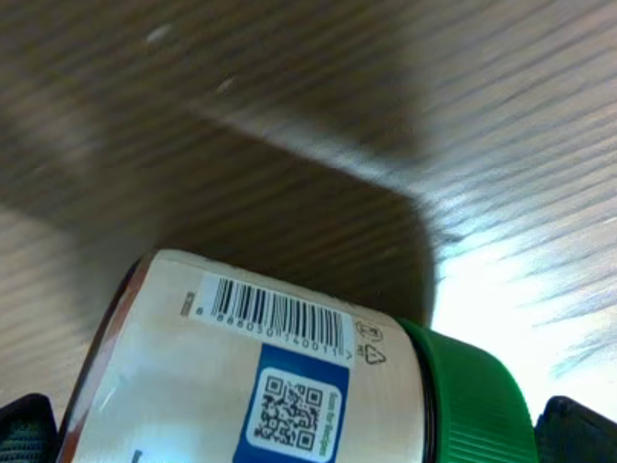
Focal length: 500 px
From the camera's viewpoint, the farther of pixel (304,388) and pixel (269,181) is pixel (269,181).
From the lens, pixel (321,384) is about three inches away.
Measured from the camera, pixel (226,78) is four inches away.
